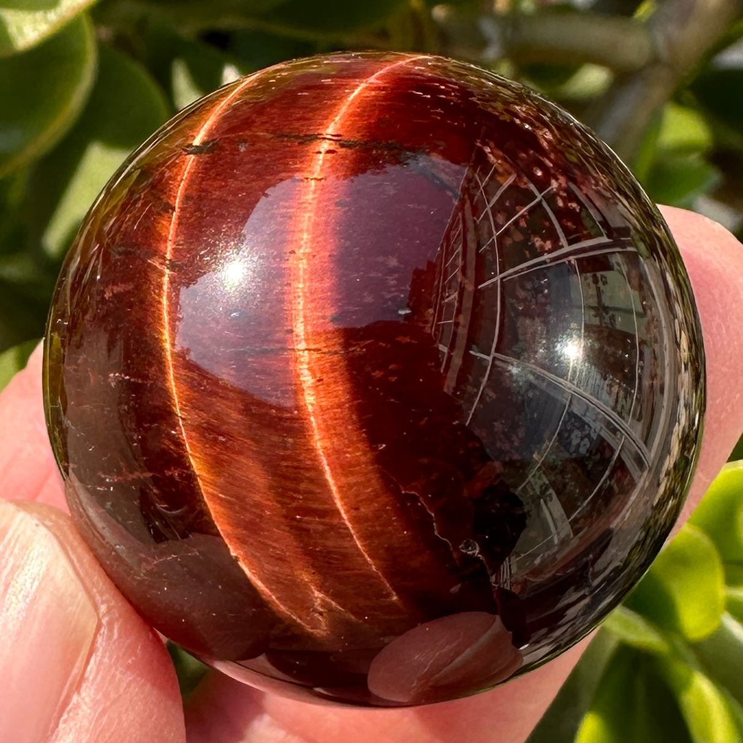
need width of the polished stone sphere at (375,378)
(A) 7.9 cm (B) 1.2 cm (C) 4.2 cm (D) 2.2 cm
(C) 4.2 cm
